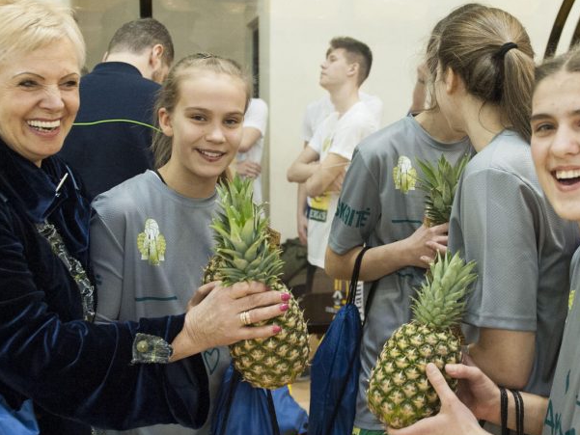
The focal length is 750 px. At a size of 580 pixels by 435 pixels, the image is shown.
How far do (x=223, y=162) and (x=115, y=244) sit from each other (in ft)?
1.28

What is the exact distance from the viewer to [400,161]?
2577 mm

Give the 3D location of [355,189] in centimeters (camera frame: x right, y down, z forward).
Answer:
(23, -10, 265)

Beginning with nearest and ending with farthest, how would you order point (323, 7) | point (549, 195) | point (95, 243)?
point (549, 195)
point (95, 243)
point (323, 7)

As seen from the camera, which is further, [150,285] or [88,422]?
[150,285]

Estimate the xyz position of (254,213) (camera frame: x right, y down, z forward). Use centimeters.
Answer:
(-9, -1, 188)

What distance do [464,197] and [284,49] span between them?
258cm

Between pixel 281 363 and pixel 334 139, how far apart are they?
2.59 metres

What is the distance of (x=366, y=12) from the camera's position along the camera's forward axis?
4.20 metres

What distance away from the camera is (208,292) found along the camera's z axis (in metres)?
1.93

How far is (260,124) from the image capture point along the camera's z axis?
4260mm

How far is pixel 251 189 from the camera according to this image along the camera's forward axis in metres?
1.97

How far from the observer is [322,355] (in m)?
2.57

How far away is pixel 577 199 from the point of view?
146cm

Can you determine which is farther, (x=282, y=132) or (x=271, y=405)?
(x=282, y=132)

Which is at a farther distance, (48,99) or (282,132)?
(282,132)

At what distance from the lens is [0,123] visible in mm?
1763

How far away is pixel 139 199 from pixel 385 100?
2.58 meters

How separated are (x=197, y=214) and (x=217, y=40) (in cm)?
215

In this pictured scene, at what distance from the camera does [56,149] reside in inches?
72.8

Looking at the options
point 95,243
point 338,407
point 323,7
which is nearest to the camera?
point 95,243

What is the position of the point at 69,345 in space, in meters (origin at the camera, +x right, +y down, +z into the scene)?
(-0.49, 0.29, 1.67)

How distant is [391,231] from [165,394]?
1.13 metres
